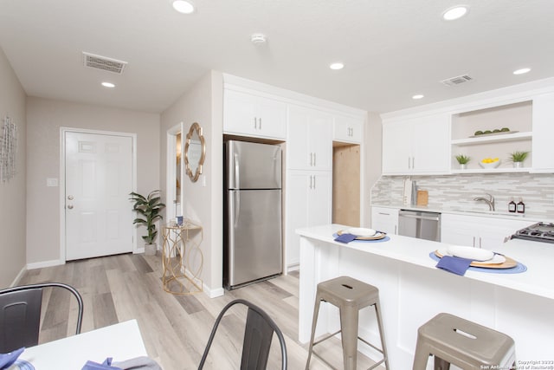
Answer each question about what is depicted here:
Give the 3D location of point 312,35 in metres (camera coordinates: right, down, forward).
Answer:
(0.28, -1.19, 2.16)

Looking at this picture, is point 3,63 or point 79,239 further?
point 79,239

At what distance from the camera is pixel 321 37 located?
2.20 m

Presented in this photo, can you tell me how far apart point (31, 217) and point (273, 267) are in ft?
11.4

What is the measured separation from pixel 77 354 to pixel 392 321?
66.0 inches

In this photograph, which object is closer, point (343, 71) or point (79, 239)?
point (343, 71)

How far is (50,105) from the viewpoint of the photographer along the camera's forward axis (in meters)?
3.90

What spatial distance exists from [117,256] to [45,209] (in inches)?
47.2

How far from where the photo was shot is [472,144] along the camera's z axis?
3.88 metres

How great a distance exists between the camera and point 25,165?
12.1 ft

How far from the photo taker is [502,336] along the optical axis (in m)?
1.11

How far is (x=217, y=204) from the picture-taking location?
9.61ft

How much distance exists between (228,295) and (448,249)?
2.27 meters

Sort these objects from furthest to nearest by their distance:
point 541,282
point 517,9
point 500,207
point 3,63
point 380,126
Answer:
point 380,126 → point 500,207 → point 3,63 → point 517,9 → point 541,282

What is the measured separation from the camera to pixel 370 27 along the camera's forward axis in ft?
6.74

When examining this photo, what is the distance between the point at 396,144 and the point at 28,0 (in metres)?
4.49

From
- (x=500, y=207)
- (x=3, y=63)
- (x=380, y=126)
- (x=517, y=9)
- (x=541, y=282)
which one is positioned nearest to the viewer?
(x=541, y=282)

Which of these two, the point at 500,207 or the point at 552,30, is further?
the point at 500,207

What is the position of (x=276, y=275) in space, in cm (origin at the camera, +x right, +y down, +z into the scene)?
(-1, 116, 347)

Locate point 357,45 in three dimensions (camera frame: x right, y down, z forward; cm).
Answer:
(69, -120, 233)

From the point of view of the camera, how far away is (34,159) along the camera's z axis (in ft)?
12.5

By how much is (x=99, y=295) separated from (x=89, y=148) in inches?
94.9

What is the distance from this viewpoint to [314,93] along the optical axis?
3.59 m
